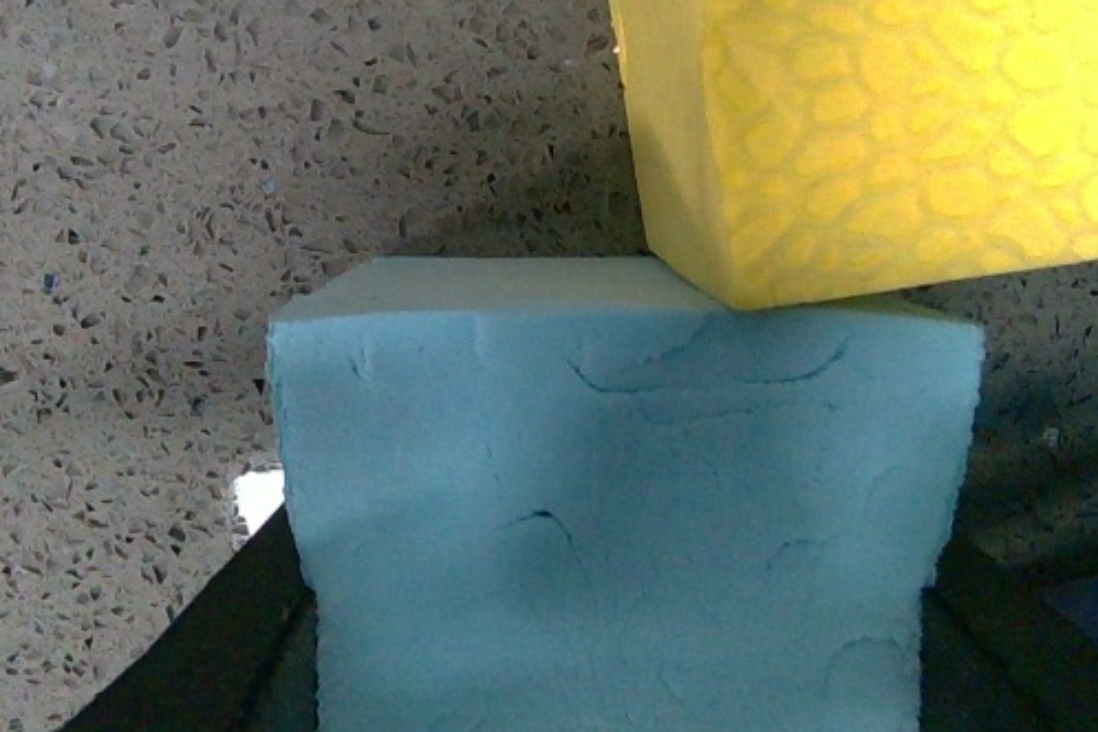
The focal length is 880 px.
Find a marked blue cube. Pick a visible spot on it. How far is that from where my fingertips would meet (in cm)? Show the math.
Where the fingertips would meet: pixel (563, 455), depth ~ 10.0 cm
Marked blue cube: pixel (622, 523), depth ~ 7.3 cm
Forward = object depth - fingertip depth = 7.3 - 10.0 = -2.7 cm
Right of the fingertips ~ 0.3 cm
Down from the fingertips ~ 0.0 cm
Straight-line distance = sqrt(forward**2 + right**2 + down**2) = sqrt((-2.7)**2 + 0.3**2 + 0.0**2) = 2.7 cm
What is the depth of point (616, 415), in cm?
7.1
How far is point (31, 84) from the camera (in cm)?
12.2
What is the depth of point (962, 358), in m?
0.070
